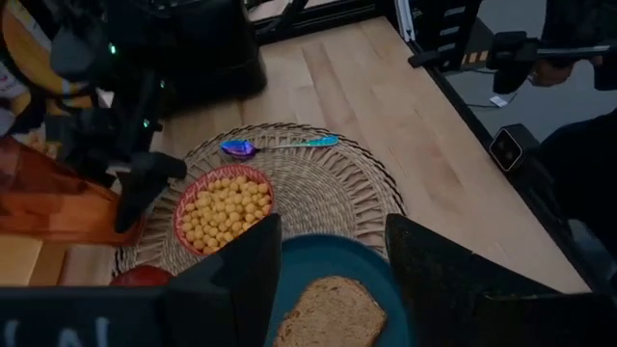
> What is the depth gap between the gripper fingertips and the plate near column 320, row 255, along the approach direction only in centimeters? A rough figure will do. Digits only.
21
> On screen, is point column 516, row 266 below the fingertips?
yes
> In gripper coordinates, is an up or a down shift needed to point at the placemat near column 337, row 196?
down
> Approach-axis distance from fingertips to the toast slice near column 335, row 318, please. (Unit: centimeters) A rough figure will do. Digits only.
15
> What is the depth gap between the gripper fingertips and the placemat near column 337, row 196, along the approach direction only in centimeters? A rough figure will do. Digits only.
29
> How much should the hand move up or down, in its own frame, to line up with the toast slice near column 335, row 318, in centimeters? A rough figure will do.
18 down
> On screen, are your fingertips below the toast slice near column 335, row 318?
no
